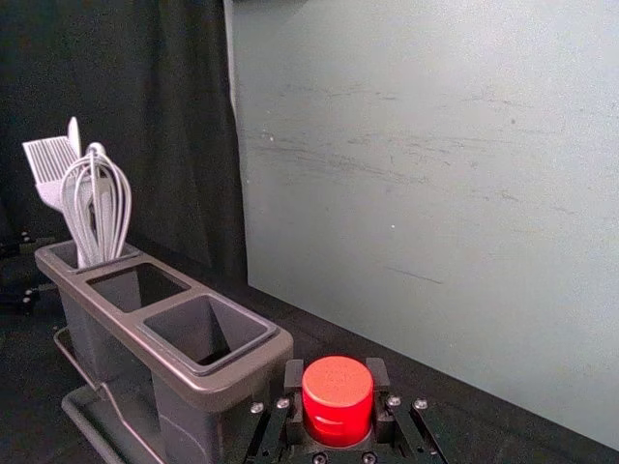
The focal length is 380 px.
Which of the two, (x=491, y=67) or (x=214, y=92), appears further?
(x=214, y=92)

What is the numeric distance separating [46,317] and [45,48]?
1.674ft

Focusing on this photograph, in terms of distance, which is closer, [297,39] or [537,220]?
[537,220]

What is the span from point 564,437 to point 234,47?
89.7cm

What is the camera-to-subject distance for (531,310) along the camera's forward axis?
620mm

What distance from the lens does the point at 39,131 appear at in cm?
72.5

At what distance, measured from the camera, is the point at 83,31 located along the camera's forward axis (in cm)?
71.7

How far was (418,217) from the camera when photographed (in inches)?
27.59

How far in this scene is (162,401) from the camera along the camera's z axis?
0.712 ft

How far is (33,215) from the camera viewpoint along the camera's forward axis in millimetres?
766

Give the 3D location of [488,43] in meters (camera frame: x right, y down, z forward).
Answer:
(0.265, -0.278, 0.555)

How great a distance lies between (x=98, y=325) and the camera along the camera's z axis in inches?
11.30

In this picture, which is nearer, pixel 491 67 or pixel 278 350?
pixel 278 350

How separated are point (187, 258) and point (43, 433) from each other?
37.3cm

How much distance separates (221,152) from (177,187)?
138 mm

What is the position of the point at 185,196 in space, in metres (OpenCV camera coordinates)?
(-0.306, -0.089, 0.942)

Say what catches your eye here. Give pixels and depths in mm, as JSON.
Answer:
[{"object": "cap", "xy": [338, 400], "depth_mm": 131}]

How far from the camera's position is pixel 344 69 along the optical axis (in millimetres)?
710
